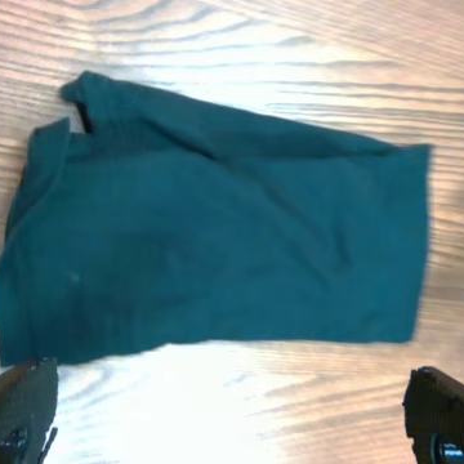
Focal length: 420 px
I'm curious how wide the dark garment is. 182 millimeters
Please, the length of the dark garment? 335 millimeters
